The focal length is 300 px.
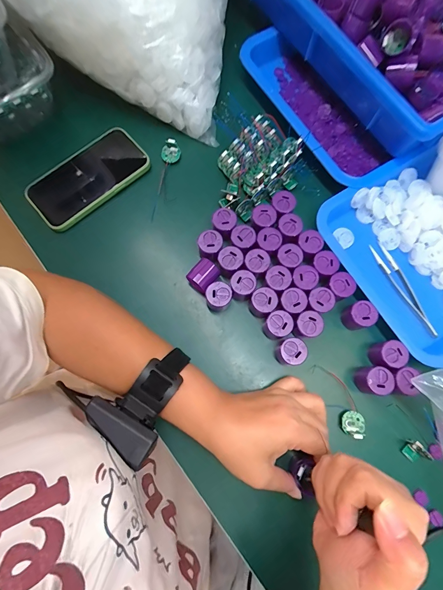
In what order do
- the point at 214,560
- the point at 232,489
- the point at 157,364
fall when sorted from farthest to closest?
the point at 214,560
the point at 232,489
the point at 157,364

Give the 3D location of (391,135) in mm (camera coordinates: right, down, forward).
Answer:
(204, -192, 362)

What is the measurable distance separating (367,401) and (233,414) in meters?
0.162

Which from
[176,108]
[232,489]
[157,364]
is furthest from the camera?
[176,108]

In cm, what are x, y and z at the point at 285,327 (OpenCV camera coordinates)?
(6.7, 3.5, 32.0)

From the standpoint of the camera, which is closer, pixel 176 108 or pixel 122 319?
pixel 122 319

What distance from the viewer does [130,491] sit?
23.3 centimetres

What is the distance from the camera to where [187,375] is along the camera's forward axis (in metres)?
0.285

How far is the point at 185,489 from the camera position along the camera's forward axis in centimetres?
37.2

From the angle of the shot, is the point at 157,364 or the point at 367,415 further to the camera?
the point at 367,415

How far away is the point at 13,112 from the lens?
36.9cm

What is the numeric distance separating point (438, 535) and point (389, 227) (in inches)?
13.05

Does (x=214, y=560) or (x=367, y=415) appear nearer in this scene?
(x=367, y=415)

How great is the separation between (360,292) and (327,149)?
0.664 feet

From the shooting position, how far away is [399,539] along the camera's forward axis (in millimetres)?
165

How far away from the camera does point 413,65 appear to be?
335mm

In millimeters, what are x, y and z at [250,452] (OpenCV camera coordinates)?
(26, 138, 265)

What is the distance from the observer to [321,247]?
1.126 ft

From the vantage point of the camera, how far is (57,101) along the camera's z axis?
0.407 metres

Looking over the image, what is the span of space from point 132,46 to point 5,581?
0.452 meters

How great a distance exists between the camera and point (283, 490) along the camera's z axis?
281 mm

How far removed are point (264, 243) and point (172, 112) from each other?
0.692ft

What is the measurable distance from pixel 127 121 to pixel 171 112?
2.47 inches
